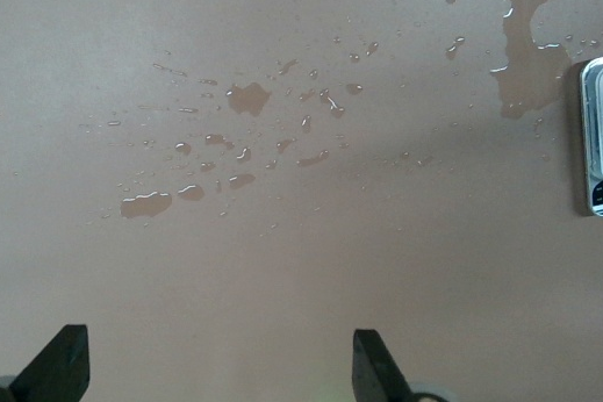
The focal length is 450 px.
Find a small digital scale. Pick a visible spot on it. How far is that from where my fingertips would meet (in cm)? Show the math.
Where the fingertips would meet: at (221, 354), depth ≈ 16.4 cm
Small digital scale: at (598, 77), depth ≈ 52.0 cm
Ahead = object depth − fingertip depth = 52.0 − 16.4 = 35.6 cm
Right of the fingertips ≈ 41.7 cm
Down from the fingertips ≈ -18.7 cm
Total distance = √(ahead² + right² + down²) = √(35.6² + 41.7² + (-18.7)²) = 57.9 cm
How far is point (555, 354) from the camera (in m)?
0.652
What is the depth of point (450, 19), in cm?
54.2
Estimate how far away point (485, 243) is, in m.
0.613
